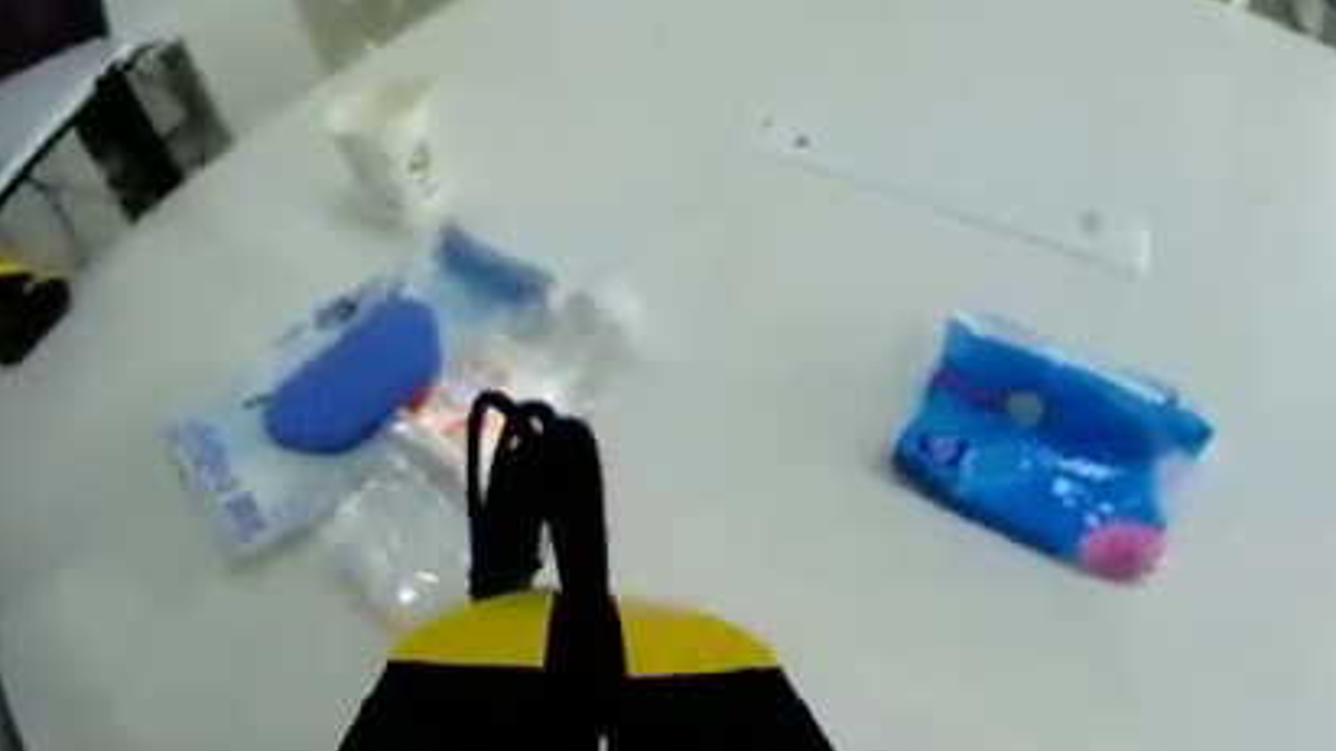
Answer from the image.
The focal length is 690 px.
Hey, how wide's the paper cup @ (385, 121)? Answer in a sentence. The paper cup @ (385, 121) is roughly 0.056 meters across.
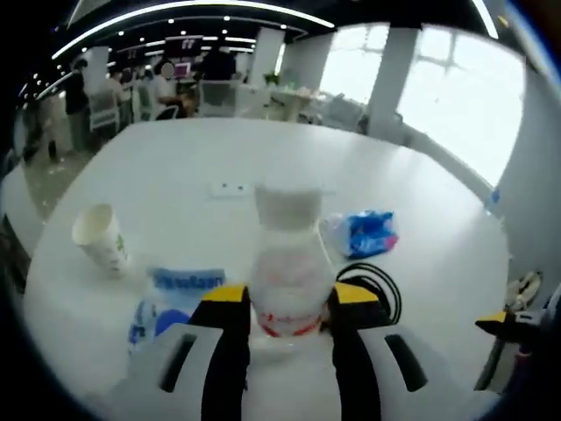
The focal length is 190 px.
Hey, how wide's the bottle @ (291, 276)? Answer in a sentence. The bottle @ (291, 276) is roughly 0.038 meters across.
